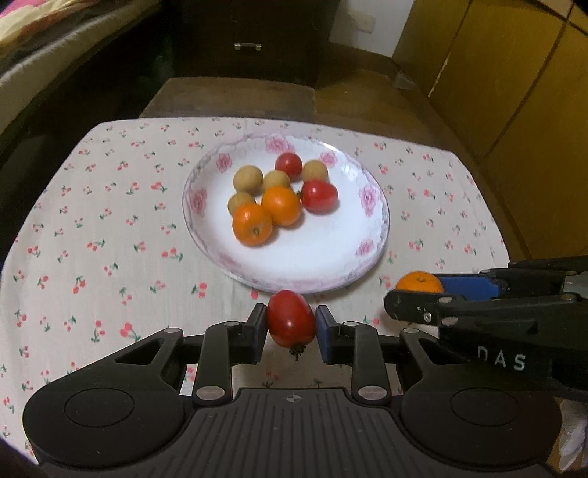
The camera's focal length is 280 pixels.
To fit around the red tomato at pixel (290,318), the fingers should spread 3.3 centimeters.
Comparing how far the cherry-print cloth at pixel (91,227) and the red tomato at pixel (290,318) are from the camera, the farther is the cherry-print cloth.
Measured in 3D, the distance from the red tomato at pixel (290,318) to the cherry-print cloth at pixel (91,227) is 21.8 centimeters.
